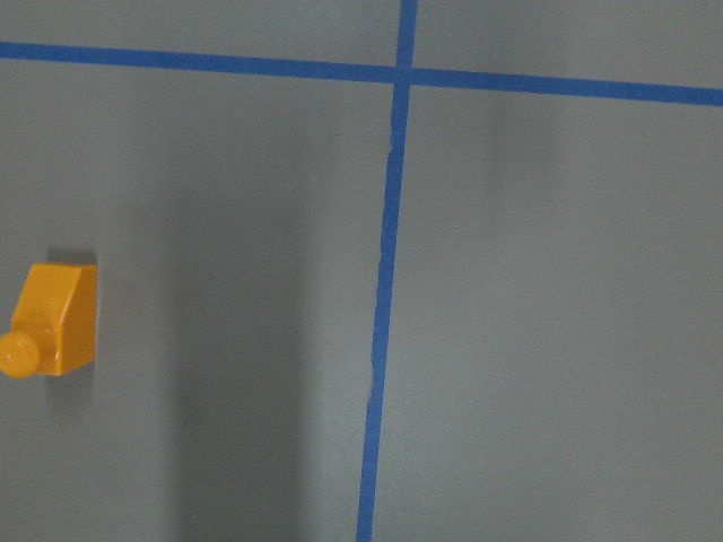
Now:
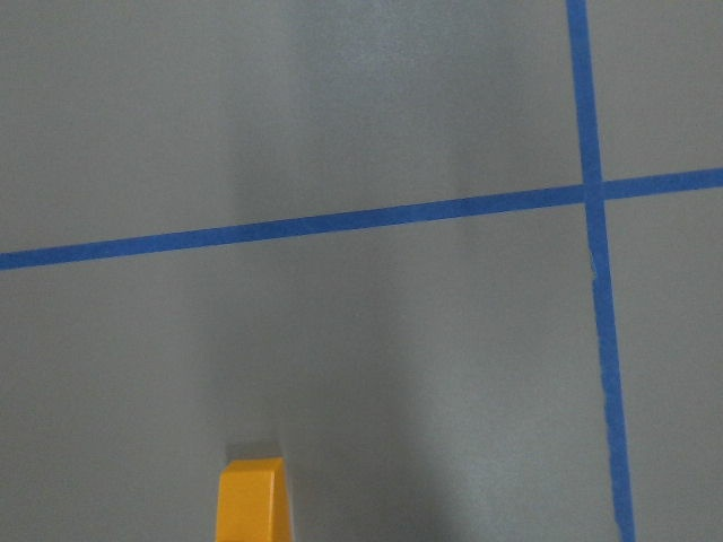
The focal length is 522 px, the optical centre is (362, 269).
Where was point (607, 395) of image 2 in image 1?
[384, 255]
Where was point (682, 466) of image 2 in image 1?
[435, 325]
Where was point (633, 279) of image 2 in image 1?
[422, 158]
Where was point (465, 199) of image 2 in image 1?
[293, 61]
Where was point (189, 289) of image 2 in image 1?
[32, 99]
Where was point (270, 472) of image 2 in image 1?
[78, 270]
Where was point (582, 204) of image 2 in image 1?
[392, 85]
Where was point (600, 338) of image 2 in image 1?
[387, 205]
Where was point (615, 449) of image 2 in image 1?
[383, 303]
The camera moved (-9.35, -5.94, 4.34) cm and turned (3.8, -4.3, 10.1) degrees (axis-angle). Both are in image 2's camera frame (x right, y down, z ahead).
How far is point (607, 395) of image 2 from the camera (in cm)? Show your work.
Same point in image 1: (384, 255)
Lens distortion: small
Without the rotation = (384, 255) rotated by (-3.8, 4.3, -10.1) degrees = (423, 282)
Shift in x = 423 - 607 = -184 px
Pixels from centre = 423 - 362 = 61 px
Depth = (focal length × move right - pixels from centre × move ahead) / shift = (522 × (-9.35) - 61 × 4.34) / (-184) = (-4880.7 - 264.74) / (-184) = -5145.44 / (-184) = 28.0 cm
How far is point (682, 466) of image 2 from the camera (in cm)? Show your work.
Same point in image 1: (435, 325)
Lens distortion: small
Without the rotation = (435, 325) rotated by (-3.8, 4.3, -10.1) degrees = (488, 344)
Shift in x = 488 - 682 = -194 px
Pixels from centre = 488 - 362 = 126 px
Depth = (focal length × move right - pixels from centre × move ahead) / shift = (522 × (-9.35) - 126 × 4.34) / (-194) = (-4880.7 - 546.84) / (-194) = -5427.54 / (-194) = 28.0 cm
